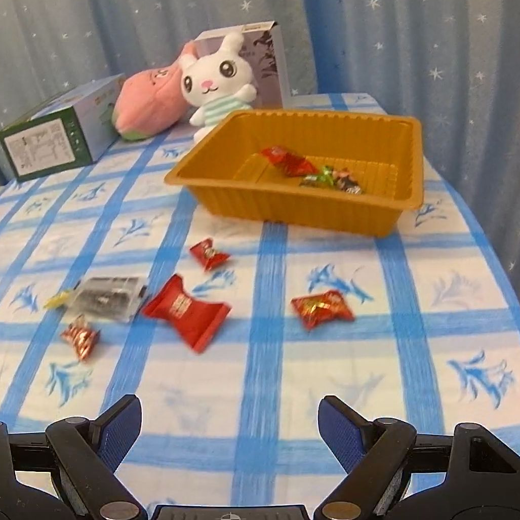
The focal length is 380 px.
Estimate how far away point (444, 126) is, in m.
0.678
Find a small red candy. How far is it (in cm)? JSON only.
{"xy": [80, 334], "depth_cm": 33.8}
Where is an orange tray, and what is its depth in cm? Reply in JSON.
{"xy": [375, 165], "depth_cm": 46.1}
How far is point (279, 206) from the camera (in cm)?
38.5
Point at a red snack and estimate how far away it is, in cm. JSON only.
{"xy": [195, 318], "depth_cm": 32.0}
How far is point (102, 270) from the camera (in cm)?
42.6
